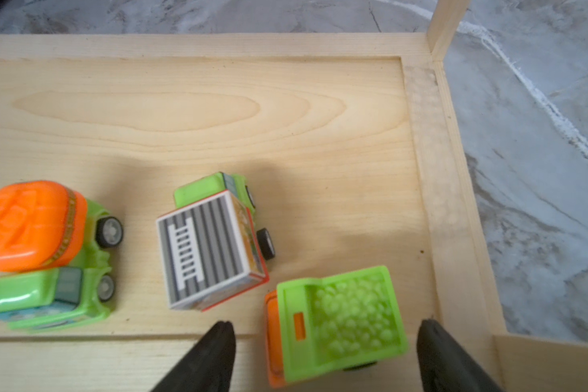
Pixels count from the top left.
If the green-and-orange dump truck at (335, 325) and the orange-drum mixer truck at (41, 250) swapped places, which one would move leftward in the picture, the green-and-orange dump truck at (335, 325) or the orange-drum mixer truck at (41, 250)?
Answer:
the green-and-orange dump truck
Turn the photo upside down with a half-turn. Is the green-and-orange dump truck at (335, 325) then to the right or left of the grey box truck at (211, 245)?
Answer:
left
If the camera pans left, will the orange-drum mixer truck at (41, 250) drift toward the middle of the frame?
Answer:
yes
